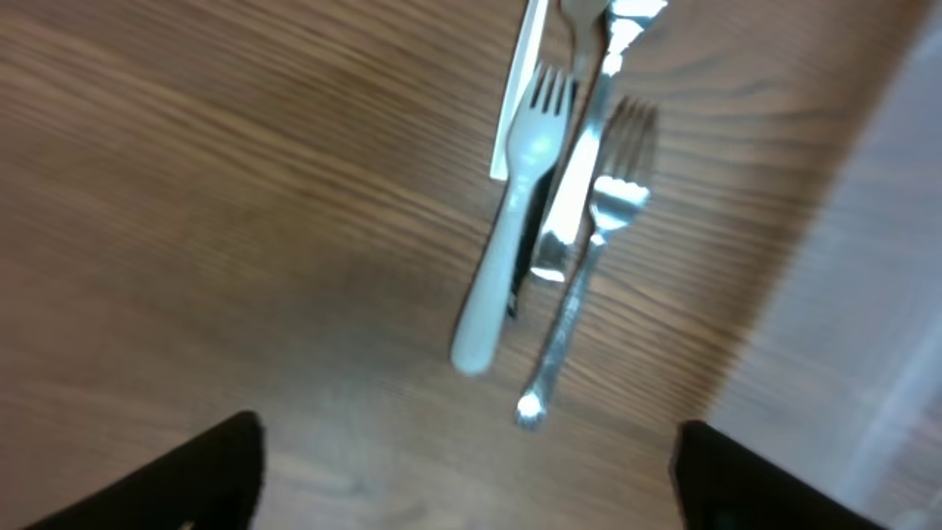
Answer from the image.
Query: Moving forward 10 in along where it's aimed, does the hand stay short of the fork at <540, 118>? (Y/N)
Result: N
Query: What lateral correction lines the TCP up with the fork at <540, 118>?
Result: Should be 1.3 in right.
